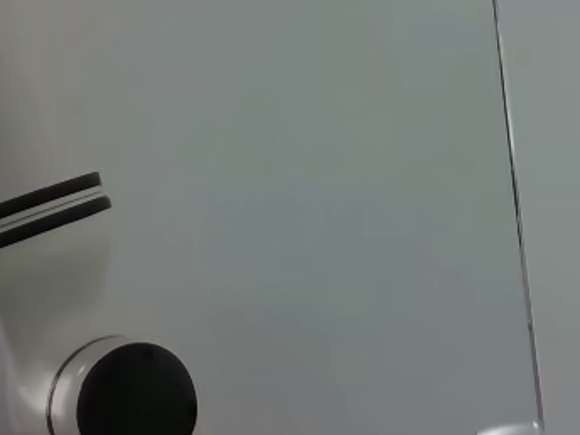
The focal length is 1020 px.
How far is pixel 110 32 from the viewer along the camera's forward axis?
36.76 inches

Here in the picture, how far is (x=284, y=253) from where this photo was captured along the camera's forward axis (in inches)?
35.10

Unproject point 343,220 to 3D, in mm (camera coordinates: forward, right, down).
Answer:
(890, 46, 2)

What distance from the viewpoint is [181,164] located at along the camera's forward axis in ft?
2.985

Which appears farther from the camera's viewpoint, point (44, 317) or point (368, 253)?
point (368, 253)

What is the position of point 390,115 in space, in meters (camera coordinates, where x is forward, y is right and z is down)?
(0.897, 0.089, -0.090)

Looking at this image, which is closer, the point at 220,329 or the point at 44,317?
the point at 44,317

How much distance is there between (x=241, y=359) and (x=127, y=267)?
0.418ft

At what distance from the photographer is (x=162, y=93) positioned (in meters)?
0.920

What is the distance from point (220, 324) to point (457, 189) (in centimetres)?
23.6

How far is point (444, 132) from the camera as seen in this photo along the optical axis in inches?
35.04

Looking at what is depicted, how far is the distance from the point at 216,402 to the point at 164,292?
10.4 centimetres

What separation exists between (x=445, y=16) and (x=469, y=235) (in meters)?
0.199

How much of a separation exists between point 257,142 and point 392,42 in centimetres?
15.0

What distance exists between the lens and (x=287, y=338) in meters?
0.883

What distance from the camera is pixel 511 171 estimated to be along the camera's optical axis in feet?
2.885

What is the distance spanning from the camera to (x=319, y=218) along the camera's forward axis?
35.13 inches

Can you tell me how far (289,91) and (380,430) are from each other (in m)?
0.305

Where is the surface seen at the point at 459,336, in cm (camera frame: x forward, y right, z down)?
(86.9, 14.5, 10.2)

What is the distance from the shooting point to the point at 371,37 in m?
0.908

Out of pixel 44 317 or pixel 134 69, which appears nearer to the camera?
pixel 44 317
